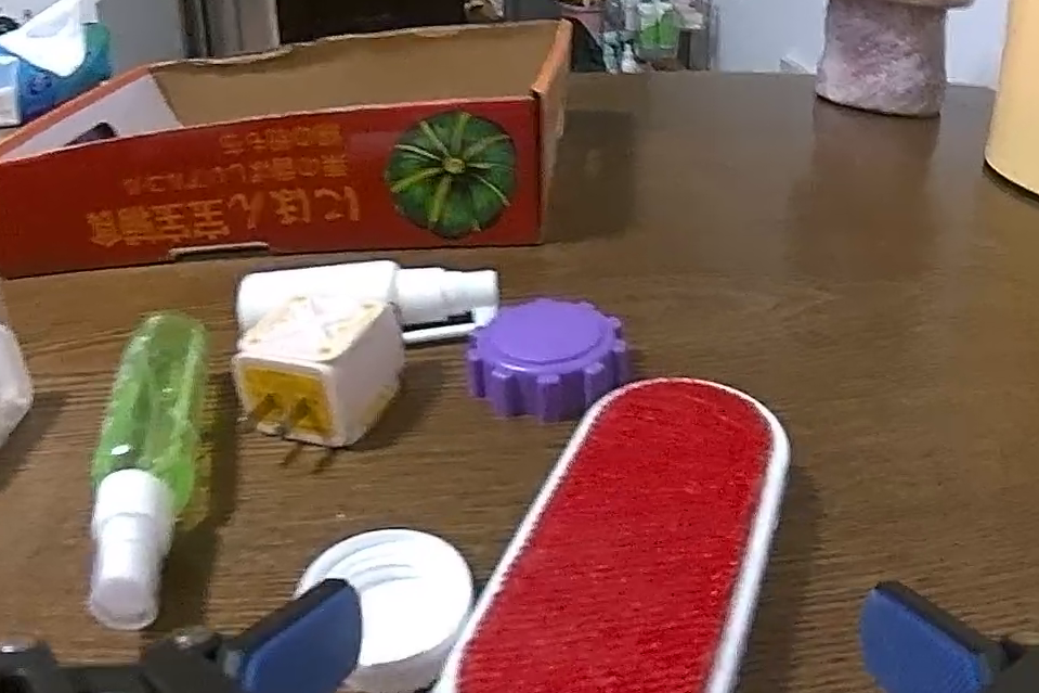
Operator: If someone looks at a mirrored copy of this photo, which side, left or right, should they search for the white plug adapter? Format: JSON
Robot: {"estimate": "right"}
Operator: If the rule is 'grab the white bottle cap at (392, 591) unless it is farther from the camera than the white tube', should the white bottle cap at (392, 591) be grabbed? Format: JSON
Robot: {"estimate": "yes"}
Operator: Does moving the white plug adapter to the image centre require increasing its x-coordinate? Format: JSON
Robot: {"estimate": "yes"}
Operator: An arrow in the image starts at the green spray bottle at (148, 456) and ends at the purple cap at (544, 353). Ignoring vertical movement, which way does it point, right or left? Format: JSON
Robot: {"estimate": "right"}
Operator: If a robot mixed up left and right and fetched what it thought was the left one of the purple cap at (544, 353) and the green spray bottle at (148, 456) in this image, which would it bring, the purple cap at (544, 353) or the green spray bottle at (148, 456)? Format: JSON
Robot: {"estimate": "the purple cap"}
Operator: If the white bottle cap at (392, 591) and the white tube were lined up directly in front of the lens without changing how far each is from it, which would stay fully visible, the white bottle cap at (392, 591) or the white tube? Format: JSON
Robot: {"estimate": "the white bottle cap"}
